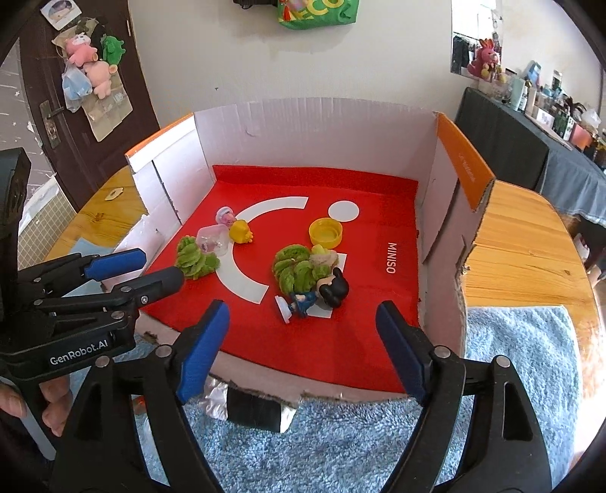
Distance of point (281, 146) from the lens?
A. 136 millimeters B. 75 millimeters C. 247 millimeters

C

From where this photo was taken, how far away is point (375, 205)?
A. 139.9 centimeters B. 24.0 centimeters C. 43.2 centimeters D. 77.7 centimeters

B

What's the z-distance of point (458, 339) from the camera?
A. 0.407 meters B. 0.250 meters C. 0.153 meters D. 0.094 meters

D

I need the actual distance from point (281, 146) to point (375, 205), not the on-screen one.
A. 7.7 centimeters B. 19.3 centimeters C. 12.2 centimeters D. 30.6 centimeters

C

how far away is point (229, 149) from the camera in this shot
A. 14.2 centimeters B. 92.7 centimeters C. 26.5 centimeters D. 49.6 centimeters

C

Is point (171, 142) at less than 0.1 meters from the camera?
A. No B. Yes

A

